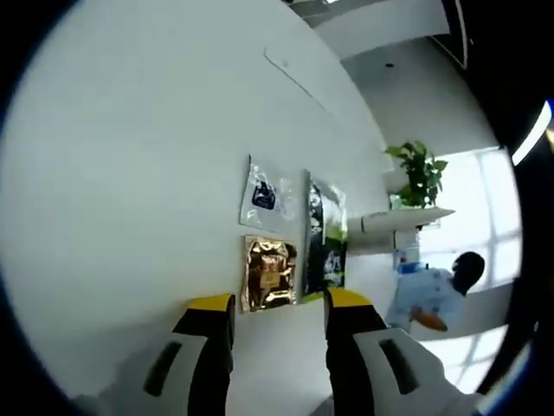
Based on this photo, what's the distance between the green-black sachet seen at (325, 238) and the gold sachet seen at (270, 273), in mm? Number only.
98
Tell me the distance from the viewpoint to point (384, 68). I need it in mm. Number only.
1935
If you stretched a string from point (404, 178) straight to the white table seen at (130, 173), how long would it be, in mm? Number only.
987
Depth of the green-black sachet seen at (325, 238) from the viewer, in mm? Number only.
221
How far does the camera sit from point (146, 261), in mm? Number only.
83
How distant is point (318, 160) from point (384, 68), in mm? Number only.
3175
